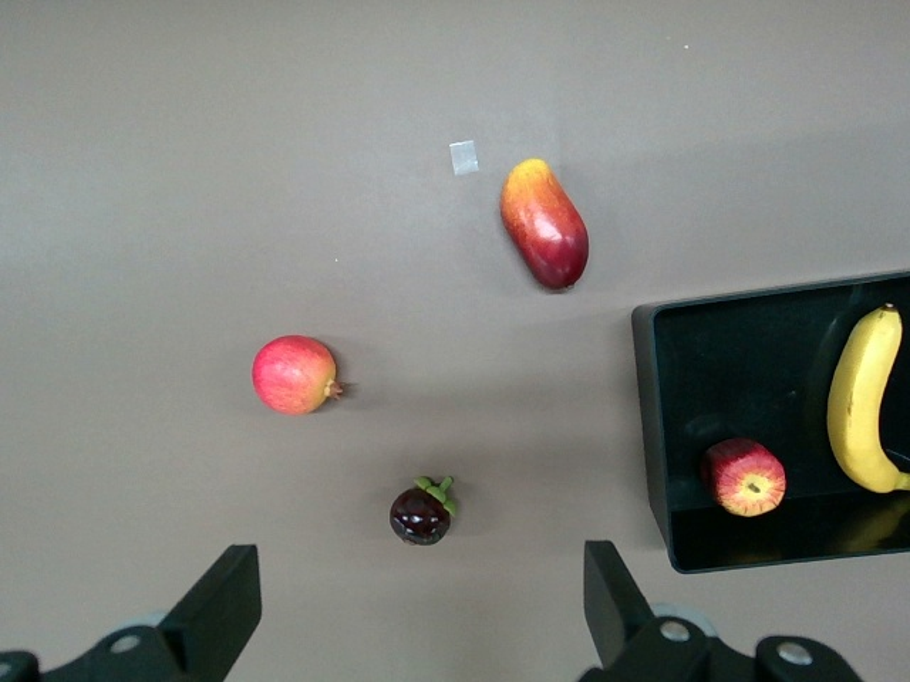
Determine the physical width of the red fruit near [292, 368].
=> Roughly 76mm.
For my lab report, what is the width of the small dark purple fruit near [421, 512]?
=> About 64mm across.
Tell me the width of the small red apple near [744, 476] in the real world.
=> 66mm wide.
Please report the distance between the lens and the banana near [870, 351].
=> I'd say 506mm.
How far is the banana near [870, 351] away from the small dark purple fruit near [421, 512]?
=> They're about 448mm apart.
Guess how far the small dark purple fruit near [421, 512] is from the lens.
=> Roughly 536mm.
